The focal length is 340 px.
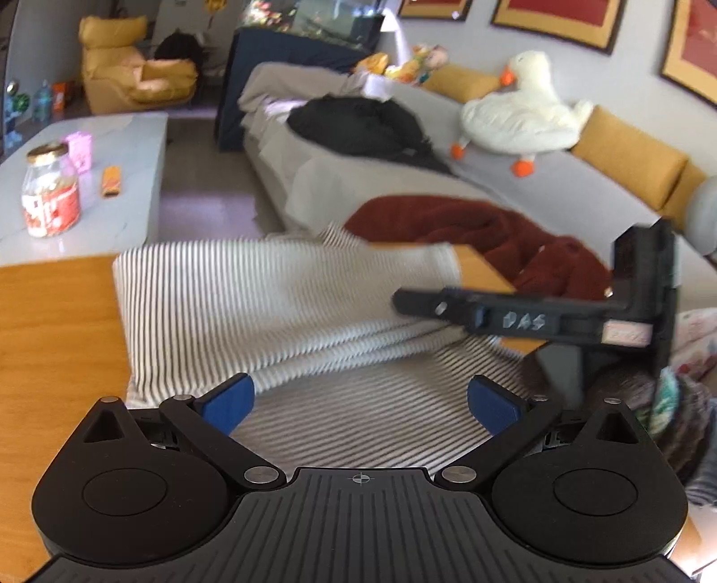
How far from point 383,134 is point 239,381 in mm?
1056

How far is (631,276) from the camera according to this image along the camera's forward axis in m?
0.15

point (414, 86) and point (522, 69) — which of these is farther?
point (414, 86)

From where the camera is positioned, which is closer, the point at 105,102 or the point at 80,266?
the point at 80,266

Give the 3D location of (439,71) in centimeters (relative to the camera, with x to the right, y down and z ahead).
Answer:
(41.1, -114.7, 139.2)

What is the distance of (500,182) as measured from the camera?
1.07m

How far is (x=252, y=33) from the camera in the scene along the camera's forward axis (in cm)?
153.3

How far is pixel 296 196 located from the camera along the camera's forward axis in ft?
3.36

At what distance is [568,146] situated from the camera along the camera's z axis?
91.6 centimetres

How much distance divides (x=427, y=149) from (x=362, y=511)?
123.3cm

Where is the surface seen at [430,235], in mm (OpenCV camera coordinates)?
(127, -108, 583)

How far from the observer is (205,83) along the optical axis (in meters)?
3.18

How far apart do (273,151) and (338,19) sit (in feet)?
5.01

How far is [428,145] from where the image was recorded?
1096 millimetres

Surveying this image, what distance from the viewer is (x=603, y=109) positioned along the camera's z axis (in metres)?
0.83

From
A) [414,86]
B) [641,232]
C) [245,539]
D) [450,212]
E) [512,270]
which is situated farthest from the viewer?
[414,86]

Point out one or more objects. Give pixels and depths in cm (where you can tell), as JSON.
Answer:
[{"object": "wooden table", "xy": [54, 341]}, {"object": "red blanket", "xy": [493, 238], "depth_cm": 56.8}, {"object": "plush duck", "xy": [524, 108], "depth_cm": 98.4}, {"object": "black coat", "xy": [368, 126], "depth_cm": 99.7}, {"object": "grey sofa", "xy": [560, 189], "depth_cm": 89.9}, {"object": "black-and-white striped garment", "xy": [269, 310]}]

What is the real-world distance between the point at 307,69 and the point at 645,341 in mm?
2211
